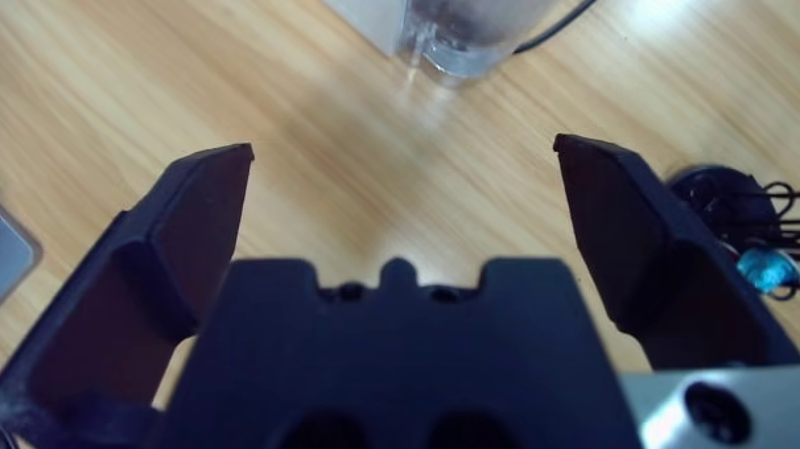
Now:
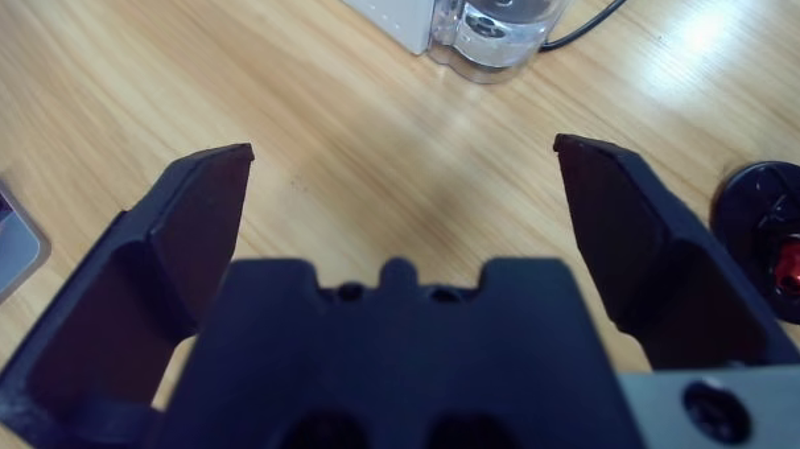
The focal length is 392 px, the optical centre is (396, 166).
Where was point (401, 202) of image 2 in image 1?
[372, 204]
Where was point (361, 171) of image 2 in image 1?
[334, 174]
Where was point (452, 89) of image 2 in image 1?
[421, 90]
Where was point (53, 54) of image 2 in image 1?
[14, 52]
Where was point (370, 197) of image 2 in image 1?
[343, 200]
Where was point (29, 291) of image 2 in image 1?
[29, 292]
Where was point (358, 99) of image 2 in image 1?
[330, 102]
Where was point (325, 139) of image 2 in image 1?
[299, 143]
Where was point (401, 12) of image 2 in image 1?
[372, 20]
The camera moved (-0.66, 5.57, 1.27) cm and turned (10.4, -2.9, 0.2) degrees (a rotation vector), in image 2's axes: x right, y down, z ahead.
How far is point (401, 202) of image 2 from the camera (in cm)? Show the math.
In image 1: (372, 204)
Lens distortion: small
Corrected for the turn = (372, 204) rotated by (-10.4, 2.9, -0.2) degrees = (392, 278)
Parallax in y = 278 - 202 = 76 px
Pixels from centre = 278 - 166 = 112 px
Depth = (focal length × move down - pixels from centre × move ahead) / parallax = (392 × 5.57 - 112 × 1.27) / 76 = (2183.44 - 142.24) / 76 = 2041.2 / 76 = 26.9 cm
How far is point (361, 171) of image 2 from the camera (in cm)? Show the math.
In image 1: (334, 174)
Lens distortion: small
Corrected for the turn = (334, 174) rotated by (-10.4, 2.9, -0.2) degrees = (353, 246)
Parallax in y = 246 - 171 = 75 px
Pixels from centre = 246 - 166 = 80 px
Depth = (focal length × move down - pixels from centre × move ahead) / parallax = (392 × 5.57 - 80 × 1.27) / 75 = (2183.44 - 101.6) / 75 = 2081.84 / 75 = 27.8 cm
